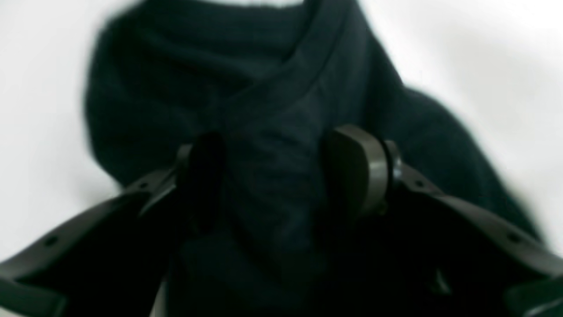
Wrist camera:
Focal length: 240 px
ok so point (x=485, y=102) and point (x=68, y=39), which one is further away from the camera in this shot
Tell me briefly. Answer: Seen from the camera, of point (x=485, y=102) and point (x=68, y=39) the further one is point (x=68, y=39).
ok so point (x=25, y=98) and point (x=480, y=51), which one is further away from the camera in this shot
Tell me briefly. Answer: Seen from the camera, of point (x=25, y=98) and point (x=480, y=51) the further one is point (x=25, y=98).
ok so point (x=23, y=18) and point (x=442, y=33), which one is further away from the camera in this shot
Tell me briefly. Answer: Seen from the camera, of point (x=23, y=18) and point (x=442, y=33) the further one is point (x=23, y=18).
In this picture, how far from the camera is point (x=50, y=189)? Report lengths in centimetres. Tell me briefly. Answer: Looking through the camera, point (x=50, y=189) is about 15.3 centimeters away.
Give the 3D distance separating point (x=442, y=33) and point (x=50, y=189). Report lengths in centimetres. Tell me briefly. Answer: Going straight from point (x=442, y=33) to point (x=50, y=189) covers 27.9 centimeters.
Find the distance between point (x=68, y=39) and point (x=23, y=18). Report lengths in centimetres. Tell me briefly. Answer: The actual distance between point (x=68, y=39) and point (x=23, y=18) is close to 7.0 centimeters.
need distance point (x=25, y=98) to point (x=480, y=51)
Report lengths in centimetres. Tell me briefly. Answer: The segment joining point (x=25, y=98) and point (x=480, y=51) has a length of 32.9 centimeters.
